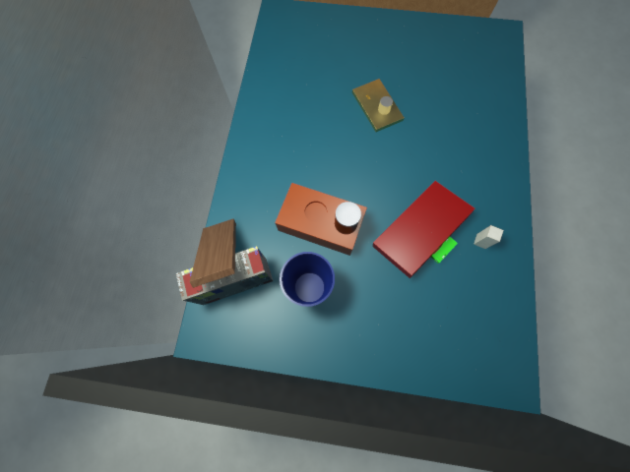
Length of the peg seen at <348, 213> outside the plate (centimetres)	5.0 cm
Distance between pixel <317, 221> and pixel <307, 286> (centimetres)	12.0 cm
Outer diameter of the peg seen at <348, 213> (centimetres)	4.2 cm
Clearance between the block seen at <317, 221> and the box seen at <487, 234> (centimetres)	21.2 cm
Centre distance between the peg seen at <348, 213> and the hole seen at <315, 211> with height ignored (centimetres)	5.9 cm
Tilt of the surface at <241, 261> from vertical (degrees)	90 deg
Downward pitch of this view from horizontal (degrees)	74 deg
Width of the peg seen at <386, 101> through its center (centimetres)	2.5 cm
